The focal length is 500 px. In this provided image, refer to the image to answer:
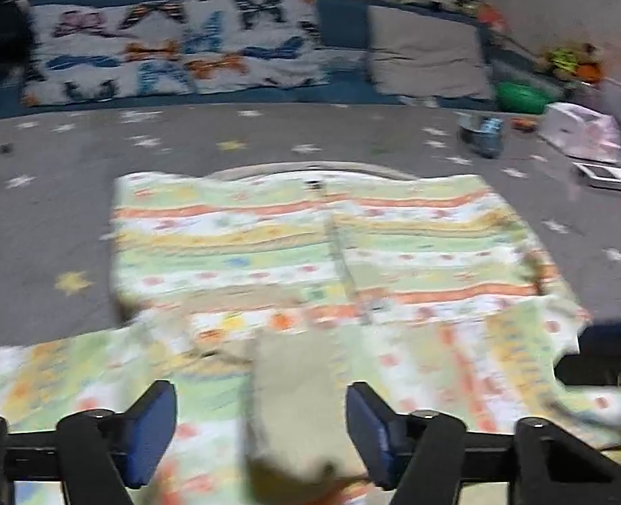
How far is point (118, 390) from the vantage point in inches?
8.06

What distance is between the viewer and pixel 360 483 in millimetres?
182

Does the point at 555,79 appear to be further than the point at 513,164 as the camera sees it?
Yes

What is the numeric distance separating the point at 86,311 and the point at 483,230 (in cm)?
32.4

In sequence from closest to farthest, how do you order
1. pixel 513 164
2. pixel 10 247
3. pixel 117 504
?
pixel 117 504 < pixel 10 247 < pixel 513 164

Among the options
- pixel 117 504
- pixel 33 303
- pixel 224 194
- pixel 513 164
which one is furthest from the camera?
pixel 513 164

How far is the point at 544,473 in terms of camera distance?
7.3cm

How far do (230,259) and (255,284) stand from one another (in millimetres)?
34

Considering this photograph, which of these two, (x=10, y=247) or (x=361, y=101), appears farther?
(x=361, y=101)

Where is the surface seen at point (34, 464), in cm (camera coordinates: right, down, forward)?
(-5.3, 4.1, 8.0)

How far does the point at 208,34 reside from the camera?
1778mm

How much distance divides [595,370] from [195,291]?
222 mm

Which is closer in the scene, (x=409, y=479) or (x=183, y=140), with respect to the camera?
(x=409, y=479)

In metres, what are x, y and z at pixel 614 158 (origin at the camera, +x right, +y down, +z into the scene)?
(0.485, -0.151, 0.681)

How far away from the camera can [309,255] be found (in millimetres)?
350

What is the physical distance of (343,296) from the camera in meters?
0.317

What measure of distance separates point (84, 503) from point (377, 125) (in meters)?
0.601

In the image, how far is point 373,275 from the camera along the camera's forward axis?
0.339 meters

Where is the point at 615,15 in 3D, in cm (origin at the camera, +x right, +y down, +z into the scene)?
(141.2, -107.8, 178.4)

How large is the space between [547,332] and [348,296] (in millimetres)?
134

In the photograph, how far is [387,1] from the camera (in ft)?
7.244

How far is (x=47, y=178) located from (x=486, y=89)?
2.181 metres

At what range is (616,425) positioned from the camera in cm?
23.3
